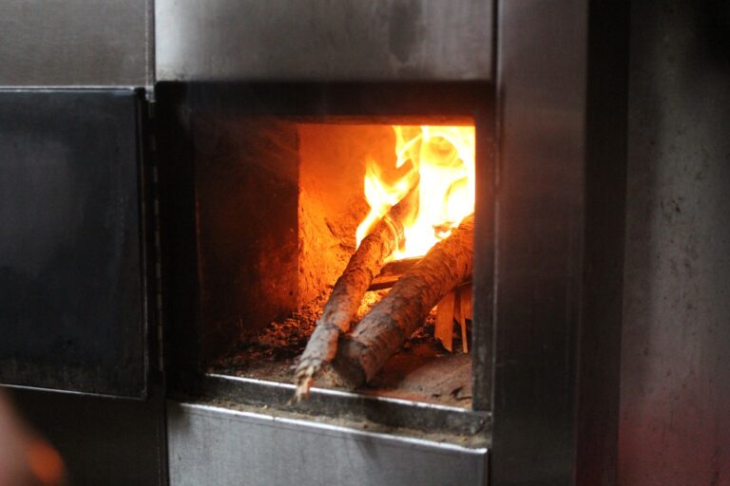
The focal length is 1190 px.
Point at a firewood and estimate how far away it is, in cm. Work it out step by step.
Position in the image: (351, 293)
Edge pixels: (294, 400), (415, 181)
Size in pixels = √((415 - 294)² + (400 - 181)²) = 250 px
Real size ≈ 30.9 cm
Distance from the camera = focal length · real size / size in pixels = 1190 · 30.9 / 250 = 147.1 cm
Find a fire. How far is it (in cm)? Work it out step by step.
Position in the image: (432, 181)
Edge pixels: (392, 258), (455, 126)
Size in pixels = √((455 - 392)² + (258 - 126)²) = 146 px
Real size ≈ 19.6 cm
Distance from the camera = focal length · real size / size in pixels = 1190 · 19.6 / 146 = 159.8 cm
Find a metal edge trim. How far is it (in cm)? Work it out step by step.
Position in the image: (332, 428)
Edge pixels: (175, 402), (486, 451)
Size in pixels = √((486 - 175)² + (451 - 402)²) = 315 px
Real size ≈ 35.2 cm
Distance from the camera = focal length · real size / size in pixels = 1190 · 35.2 / 315 = 133.0 cm
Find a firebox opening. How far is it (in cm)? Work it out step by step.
Position in the image: (316, 235)
Edge pixels: (196, 161), (470, 324)
Size in pixels = √((470 - 196)² + (324 - 161)²) = 319 px
Real size ≈ 41.6 cm
Distance from the camera = focal length · real size / size in pixels = 1190 · 41.6 / 319 = 155.2 cm
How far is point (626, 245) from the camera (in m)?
1.33
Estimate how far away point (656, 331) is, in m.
1.34
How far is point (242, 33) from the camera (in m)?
1.33
